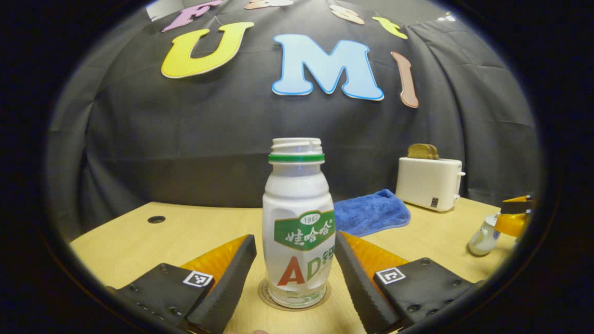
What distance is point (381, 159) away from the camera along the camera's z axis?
516mm

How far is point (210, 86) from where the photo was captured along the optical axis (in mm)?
384

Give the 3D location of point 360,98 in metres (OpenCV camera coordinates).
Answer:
(0.203, -0.245, 0.461)

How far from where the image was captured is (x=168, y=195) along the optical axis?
16.99 inches

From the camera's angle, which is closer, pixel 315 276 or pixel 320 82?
pixel 315 276

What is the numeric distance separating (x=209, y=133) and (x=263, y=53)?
324 millimetres

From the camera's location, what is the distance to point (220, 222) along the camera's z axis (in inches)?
14.95

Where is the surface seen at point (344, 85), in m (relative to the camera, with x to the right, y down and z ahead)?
(0.147, -0.284, 0.444)

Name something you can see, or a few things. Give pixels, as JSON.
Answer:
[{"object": "white water bottle", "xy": [298, 228]}, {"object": "round coaster", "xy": [294, 308]}, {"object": "teapot", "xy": [481, 238]}]

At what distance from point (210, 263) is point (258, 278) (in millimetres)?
154

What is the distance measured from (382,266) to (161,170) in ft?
1.918

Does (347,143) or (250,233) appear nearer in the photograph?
(250,233)

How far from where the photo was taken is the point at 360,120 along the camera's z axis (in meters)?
0.476

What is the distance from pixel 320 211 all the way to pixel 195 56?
0.616m

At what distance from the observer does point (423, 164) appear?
0.403 metres

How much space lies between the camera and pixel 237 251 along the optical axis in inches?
4.18

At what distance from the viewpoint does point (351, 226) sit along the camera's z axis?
32.9 cm

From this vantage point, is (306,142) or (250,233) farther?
(250,233)
